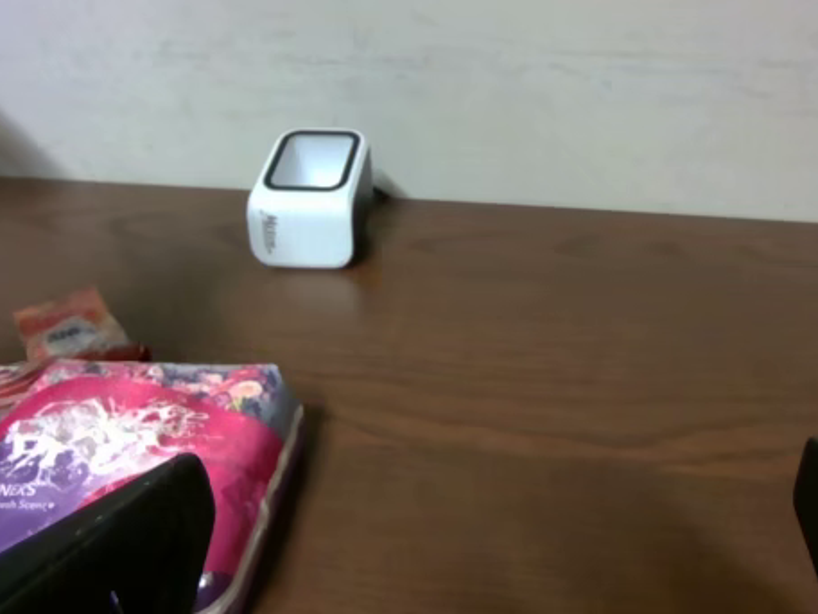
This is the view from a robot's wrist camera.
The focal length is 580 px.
Which side edge, left or right, could the red-and-purple packet near x=104, y=438 reach only after the longer sideways trip?
right
Suppose a robot drags the red-and-purple packet near x=104, y=438 a little to the right. Relative to the image, is that toward the centre or away from the centre?
toward the centre
Would it be accurate to say the red-and-purple packet near x=104, y=438 is farther from the camera than the scanner?
no
